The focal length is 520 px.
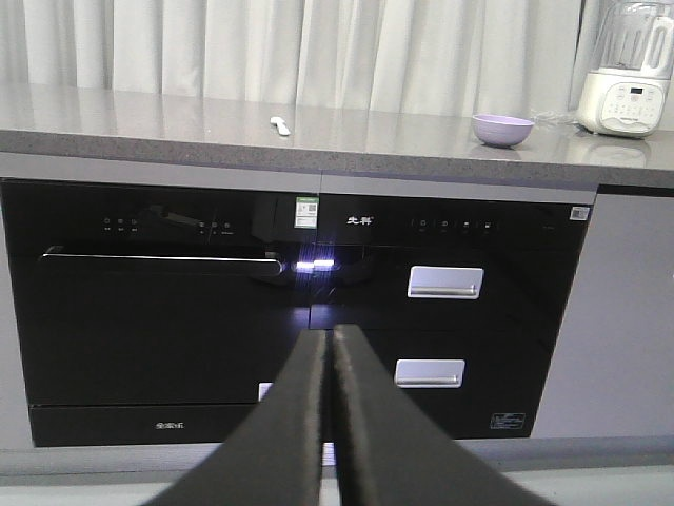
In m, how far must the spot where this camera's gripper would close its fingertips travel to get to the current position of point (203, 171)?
0.898

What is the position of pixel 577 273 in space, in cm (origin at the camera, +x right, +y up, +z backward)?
(55.5, -9.5, -115.9)

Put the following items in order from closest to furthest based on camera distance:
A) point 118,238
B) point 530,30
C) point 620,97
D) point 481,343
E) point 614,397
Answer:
point 118,238 → point 481,343 → point 614,397 → point 620,97 → point 530,30

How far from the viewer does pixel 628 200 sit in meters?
1.104

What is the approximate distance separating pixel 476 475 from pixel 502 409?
134.8 cm

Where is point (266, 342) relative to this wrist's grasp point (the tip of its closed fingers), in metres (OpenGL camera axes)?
(-0.123, -0.202, -0.966)

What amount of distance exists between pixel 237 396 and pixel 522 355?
26.04 inches

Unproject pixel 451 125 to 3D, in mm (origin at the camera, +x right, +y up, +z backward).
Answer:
(340, 284, -1419)

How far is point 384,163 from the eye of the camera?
3.285ft

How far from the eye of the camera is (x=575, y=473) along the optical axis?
136.9cm

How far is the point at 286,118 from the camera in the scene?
4.259ft

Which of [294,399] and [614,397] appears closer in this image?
[294,399]

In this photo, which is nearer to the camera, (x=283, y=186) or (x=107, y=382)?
(x=283, y=186)

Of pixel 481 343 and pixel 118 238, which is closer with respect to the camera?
pixel 118 238

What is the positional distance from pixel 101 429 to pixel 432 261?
2.662 ft

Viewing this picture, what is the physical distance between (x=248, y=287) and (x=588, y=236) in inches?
28.69

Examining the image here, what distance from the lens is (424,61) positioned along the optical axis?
1581 mm

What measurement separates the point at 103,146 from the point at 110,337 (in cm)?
39.9

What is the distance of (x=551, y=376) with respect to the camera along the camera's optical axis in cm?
125.9

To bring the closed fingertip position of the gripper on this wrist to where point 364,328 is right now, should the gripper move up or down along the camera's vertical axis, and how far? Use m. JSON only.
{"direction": "down", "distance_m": 0.177}

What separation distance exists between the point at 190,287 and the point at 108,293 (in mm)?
169

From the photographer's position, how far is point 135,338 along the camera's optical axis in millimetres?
1072

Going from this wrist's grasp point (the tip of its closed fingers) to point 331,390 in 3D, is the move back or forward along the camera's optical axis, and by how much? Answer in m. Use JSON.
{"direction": "back", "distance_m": 0.033}

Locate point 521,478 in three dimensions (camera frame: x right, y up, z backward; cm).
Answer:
(50.0, -63.2, -134.5)

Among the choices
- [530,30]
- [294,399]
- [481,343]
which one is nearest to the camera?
[294,399]

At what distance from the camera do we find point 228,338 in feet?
3.522

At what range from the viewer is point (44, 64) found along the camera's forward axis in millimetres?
1470
